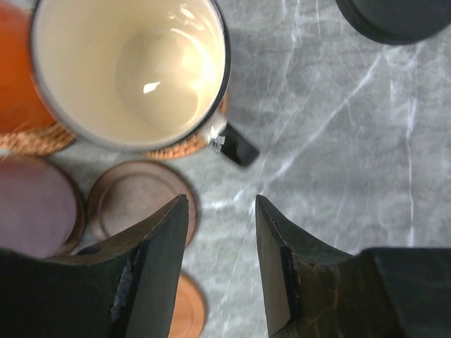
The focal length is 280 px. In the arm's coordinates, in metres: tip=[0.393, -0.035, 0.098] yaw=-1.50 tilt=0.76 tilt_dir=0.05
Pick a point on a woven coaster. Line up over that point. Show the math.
Woven coaster: at (43, 142)
Spot straight below the gripper: (223, 178)
Gap right in the image ≈ -0.140 m
Gap up in the image ≈ 0.030 m
Image right, in the arm's axes = (cos(yaw), sin(yaw)) = (cos(-1.50), sin(-1.50)) = (0.071, -0.997)
Image up, in the arm's axes = (-sin(yaw), cos(yaw)) = (0.997, 0.071)
Move = gap right * image right + gap up * image up = -0.140 * (0.071, -0.997) + 0.030 * (0.997, 0.071) = (0.020, 0.142) m
Goal = tip + move = (0.393, -0.035) + (0.020, 0.142) = (0.413, 0.107) m
Distance to move = sqrt(0.020^2 + 0.142^2) = 0.143 m
Lined up already (within 0.02 m)? 0.143 >= 0.02, so no
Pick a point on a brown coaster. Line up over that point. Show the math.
Brown coaster: at (135, 188)
Spot straight below the gripper: (223, 178)
Gap right in the image ≈ -0.071 m
Gap up in the image ≈ -0.007 m
Image right, in the arm's axes = (cos(yaw), sin(yaw)) = (cos(-1.50), sin(-1.50)) = (0.071, -0.997)
Image up, in the arm's axes = (-sin(yaw), cos(yaw)) = (0.997, 0.071)
Move = gap right * image right + gap up * image up = -0.071 * (0.071, -0.997) + (-0.007) * (0.997, 0.071) = (-0.012, 0.070) m
Goal = tip + move = (0.393, -0.035) + (-0.012, 0.070) = (0.381, 0.035) m
Distance to move = sqrt((-0.012)^2 + 0.070^2) = 0.071 m
Lined up already (within 0.02 m)? 0.071 >= 0.02, so no
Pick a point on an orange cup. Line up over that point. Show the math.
Orange cup: at (24, 113)
Spot straight below the gripper: (223, 178)
Gap right in the image ≈ -0.117 m
Gap up in the image ≈ 0.049 m
Image right, in the arm's axes = (cos(yaw), sin(yaw)) = (cos(-1.50), sin(-1.50)) = (0.071, -0.997)
Image up, in the arm's axes = (-sin(yaw), cos(yaw)) = (0.997, 0.071)
Move = gap right * image right + gap up * image up = -0.117 * (0.071, -0.997) + 0.049 * (0.997, 0.071) = (0.041, 0.120) m
Goal = tip + move = (0.393, -0.035) + (0.041, 0.120) = (0.434, 0.085) m
Distance to move = sqrt(0.041^2 + 0.120^2) = 0.127 m
Lined up already (within 0.02 m)? 0.127 >= 0.02, so no
